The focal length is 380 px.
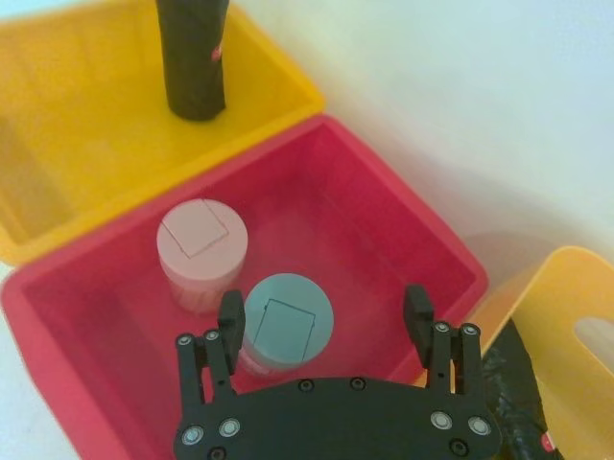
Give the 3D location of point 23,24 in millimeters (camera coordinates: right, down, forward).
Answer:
(-203, -147, 267)

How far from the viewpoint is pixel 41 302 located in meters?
0.204

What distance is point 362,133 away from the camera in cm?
35.5

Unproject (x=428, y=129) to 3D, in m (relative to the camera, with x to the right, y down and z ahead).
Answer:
(0.097, -0.081, 0.305)

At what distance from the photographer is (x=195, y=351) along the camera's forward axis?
0.474 feet

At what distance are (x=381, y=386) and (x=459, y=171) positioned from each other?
0.770 ft

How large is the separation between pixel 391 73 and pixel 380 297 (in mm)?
183

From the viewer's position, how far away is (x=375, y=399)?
109 millimetres

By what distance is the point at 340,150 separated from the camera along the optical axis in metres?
0.295

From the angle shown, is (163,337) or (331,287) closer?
(163,337)

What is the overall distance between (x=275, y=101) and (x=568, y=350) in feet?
1.003

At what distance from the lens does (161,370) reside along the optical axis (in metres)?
0.249

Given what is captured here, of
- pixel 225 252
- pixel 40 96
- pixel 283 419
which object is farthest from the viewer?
pixel 40 96

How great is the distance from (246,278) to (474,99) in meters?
0.212

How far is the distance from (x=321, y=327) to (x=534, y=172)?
7.30 inches

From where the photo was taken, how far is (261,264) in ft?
0.981

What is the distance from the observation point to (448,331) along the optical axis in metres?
0.149

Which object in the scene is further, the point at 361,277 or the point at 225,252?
the point at 361,277

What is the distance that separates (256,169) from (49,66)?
19.1cm

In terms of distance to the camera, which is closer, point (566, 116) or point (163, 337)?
point (566, 116)

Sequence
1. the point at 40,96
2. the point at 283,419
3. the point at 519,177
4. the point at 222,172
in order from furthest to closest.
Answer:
the point at 40,96, the point at 519,177, the point at 222,172, the point at 283,419

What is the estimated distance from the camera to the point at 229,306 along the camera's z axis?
0.161 meters

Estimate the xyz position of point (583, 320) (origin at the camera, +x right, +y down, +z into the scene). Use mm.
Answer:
(194, 64, 264)
